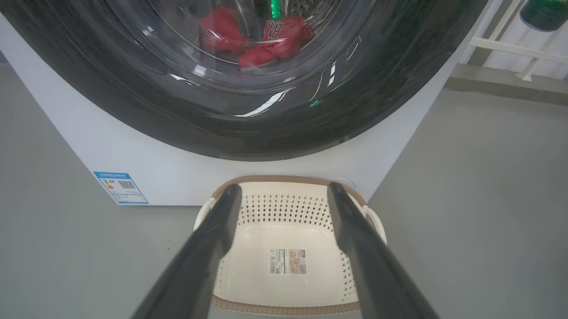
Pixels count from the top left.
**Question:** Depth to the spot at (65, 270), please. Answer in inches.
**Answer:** 16.1

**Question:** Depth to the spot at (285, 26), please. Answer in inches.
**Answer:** 12.7

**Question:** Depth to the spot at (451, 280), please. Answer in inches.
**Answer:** 17.8

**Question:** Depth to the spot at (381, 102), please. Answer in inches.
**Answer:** 10.5

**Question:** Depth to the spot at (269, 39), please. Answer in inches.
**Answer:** 13.0

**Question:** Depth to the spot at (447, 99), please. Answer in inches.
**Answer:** 40.6

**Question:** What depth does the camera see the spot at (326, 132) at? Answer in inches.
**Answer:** 11.7

